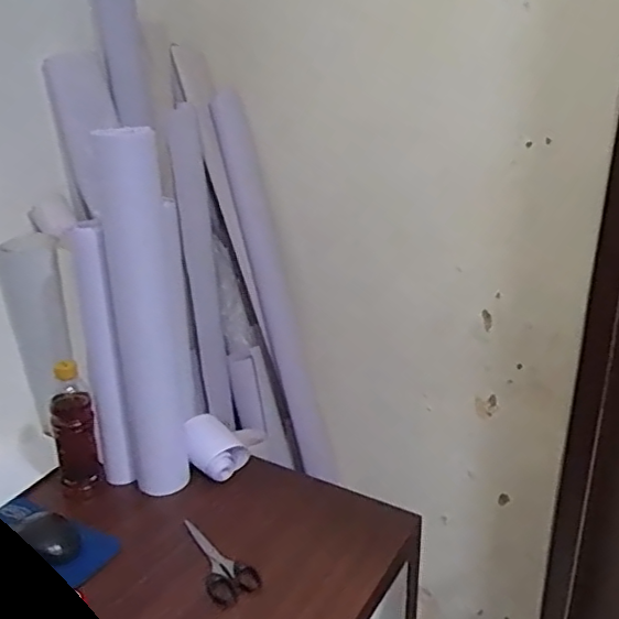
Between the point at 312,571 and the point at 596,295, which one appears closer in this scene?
the point at 312,571

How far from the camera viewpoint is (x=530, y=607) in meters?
1.165

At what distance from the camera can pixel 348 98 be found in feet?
3.754

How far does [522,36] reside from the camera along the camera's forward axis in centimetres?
91.2

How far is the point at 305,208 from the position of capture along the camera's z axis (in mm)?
1165

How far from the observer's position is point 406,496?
3.938 ft

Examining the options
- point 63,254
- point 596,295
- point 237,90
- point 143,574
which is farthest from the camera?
point 237,90

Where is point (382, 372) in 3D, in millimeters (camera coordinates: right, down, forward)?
(135, 117, 1173)

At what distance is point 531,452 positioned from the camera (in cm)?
104.1

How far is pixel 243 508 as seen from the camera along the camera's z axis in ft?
2.823

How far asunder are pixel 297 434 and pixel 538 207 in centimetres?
60.5

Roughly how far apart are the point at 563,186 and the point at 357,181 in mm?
355

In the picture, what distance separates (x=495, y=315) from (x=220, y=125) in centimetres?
57.8

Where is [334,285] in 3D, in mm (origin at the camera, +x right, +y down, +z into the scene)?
(45, -43, 1149)

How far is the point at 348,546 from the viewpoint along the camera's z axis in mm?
788

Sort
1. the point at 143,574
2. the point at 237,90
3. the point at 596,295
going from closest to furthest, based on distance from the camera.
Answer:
the point at 143,574
the point at 596,295
the point at 237,90

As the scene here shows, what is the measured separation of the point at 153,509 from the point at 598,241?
72.5cm

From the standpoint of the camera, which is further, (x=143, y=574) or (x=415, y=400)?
(x=415, y=400)

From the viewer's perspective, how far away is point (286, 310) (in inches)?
46.76

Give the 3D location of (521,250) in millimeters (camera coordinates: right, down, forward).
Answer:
(323, -90, 971)

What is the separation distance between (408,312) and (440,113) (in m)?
0.335

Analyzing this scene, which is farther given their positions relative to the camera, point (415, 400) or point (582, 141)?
point (415, 400)

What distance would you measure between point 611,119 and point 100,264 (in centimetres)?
71.7
